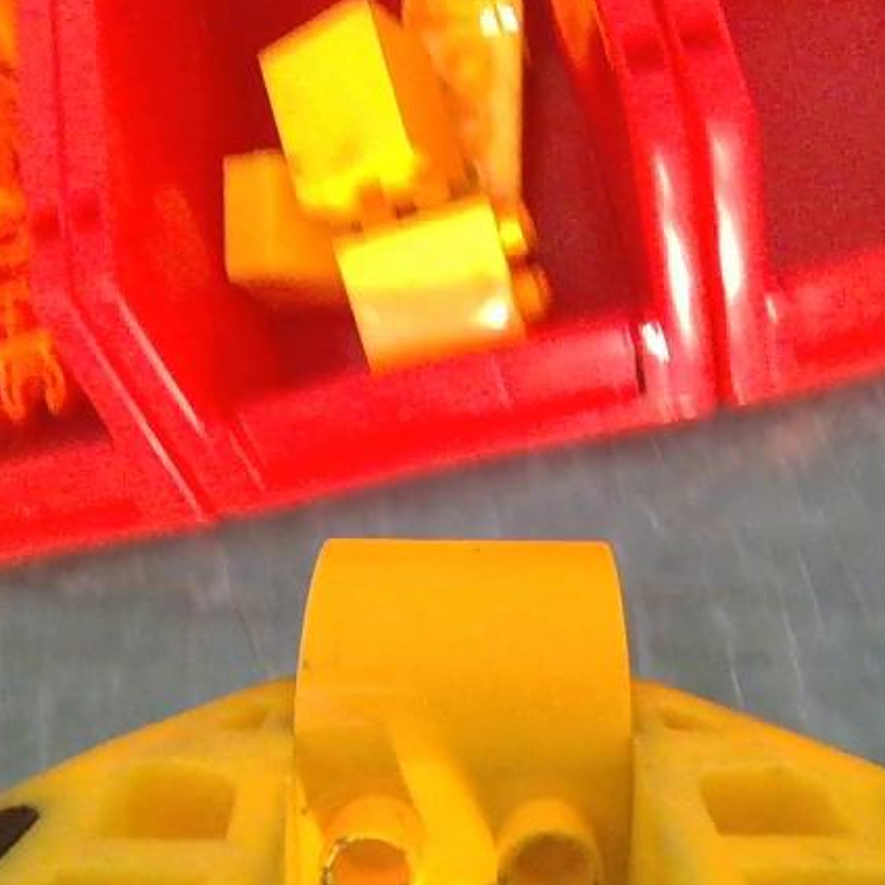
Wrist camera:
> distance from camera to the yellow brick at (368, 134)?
0.18 metres, roughly.
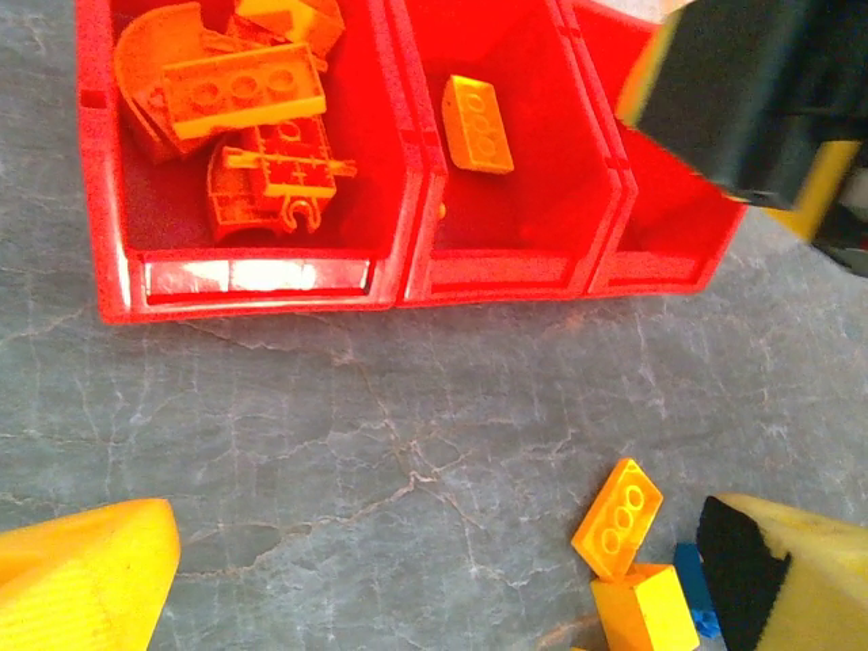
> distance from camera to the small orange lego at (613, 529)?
0.29 metres, roughly.
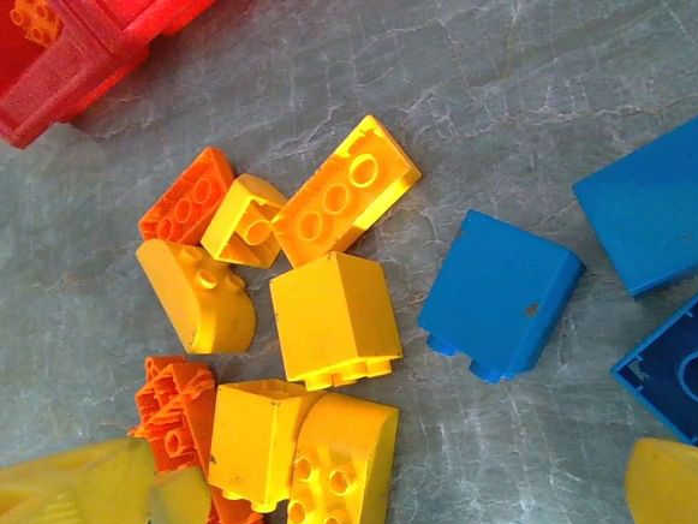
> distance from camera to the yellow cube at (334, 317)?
0.16 metres, roughly.
